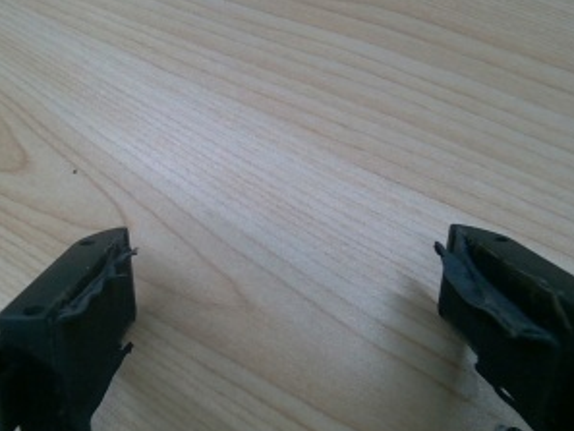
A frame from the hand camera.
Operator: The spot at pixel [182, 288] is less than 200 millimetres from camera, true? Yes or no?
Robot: Yes.
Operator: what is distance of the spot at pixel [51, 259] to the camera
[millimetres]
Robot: Around 106 millimetres.
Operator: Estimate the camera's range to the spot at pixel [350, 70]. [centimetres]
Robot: Close to 14.9 centimetres.
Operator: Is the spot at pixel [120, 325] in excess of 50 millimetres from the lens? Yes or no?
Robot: Yes.
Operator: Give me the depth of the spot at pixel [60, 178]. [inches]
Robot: 4.7 inches from the camera.
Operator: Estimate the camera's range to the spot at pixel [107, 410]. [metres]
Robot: It's about 0.089 metres away.
